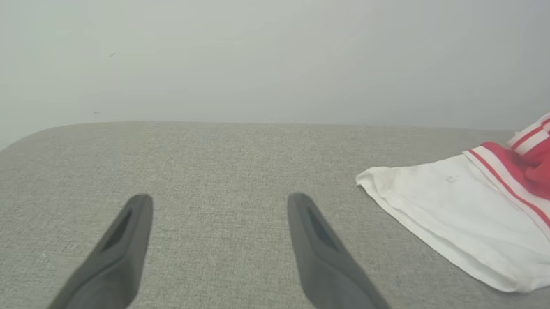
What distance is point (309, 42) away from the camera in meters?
0.57

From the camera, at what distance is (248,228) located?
254mm

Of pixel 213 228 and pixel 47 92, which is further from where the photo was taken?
pixel 47 92

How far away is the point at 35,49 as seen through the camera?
0.58 meters

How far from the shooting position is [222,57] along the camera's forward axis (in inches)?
23.01

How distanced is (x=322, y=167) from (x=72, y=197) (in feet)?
0.77

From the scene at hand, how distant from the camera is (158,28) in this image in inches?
22.18

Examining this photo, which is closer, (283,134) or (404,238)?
(404,238)

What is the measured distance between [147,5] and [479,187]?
0.52 m

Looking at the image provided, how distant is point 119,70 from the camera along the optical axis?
0.60m

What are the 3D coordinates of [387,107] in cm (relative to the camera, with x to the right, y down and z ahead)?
(19.0, -8.1, 62.1)

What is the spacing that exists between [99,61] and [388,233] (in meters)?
0.57

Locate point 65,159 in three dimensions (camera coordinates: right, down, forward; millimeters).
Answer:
(-233, 4, 353)

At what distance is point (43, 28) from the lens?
1.848 feet

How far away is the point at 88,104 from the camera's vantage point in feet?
2.08

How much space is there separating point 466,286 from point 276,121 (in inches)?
18.10

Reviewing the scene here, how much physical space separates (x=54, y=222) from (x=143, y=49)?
1.326 feet

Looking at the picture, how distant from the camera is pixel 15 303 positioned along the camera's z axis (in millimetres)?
191

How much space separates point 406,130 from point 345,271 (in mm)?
381

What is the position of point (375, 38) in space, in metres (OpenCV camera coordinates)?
(0.153, -0.180, 0.566)

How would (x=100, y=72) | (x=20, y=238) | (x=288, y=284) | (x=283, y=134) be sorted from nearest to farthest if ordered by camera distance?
1. (x=288, y=284)
2. (x=20, y=238)
3. (x=283, y=134)
4. (x=100, y=72)

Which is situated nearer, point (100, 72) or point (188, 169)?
point (188, 169)

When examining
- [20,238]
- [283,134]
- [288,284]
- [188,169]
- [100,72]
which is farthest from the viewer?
[100,72]
